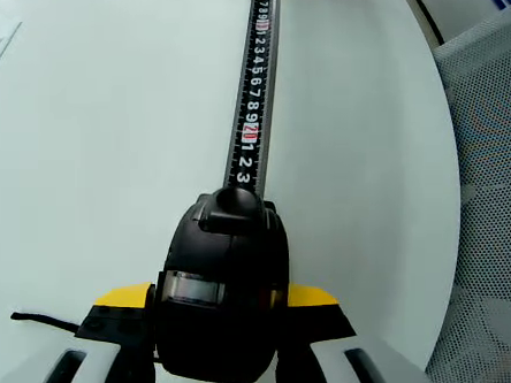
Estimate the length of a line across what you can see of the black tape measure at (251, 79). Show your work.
Real size ≈ 2.5 cm
Endpoints: (240, 78), (273, 82)
Size in pixels = √((273 − 240)² + (82 − 78)²) = 33 px
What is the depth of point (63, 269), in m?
0.154
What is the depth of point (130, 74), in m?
0.191
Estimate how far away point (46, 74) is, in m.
0.207
